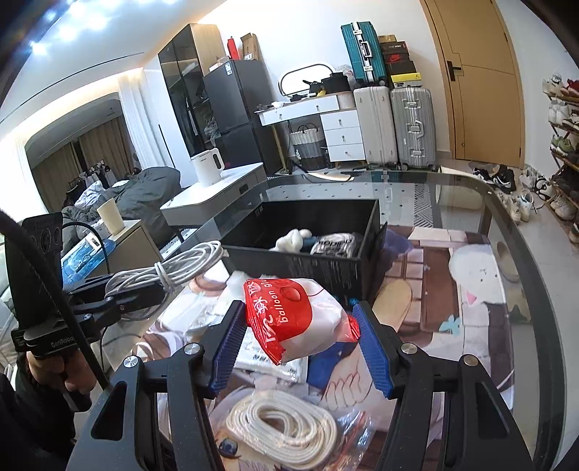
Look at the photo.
**Question:** Which has more distance from the camera: the point at (225, 428) or the point at (479, 246)?
**Answer:** the point at (479, 246)

**Question:** I need to know which is nearer the camera, the point at (402, 130) or the point at (248, 400).
**Answer:** the point at (248, 400)

**Question:** I need to know if the point at (219, 363) is closer than 0.03 m to the camera. Answer yes or no.
**Answer:** no

**Question:** Estimate depth: the point at (317, 301).
**Answer:** 0.119 m

**Question:** How far is it from the point at (479, 246) over to the point at (248, 400)?
**Answer:** 0.340 m

**Question:** how far between the point at (225, 428) and the point at (199, 178)
**Answer:** 1.447 m

**Question:** So how far is the point at (317, 301) from the point at (402, 130)?
**Answer:** 1.890 m

**Question:** What's the distance from my viewpoint to the point at (199, 178)?
**Answer:** 1.299 m

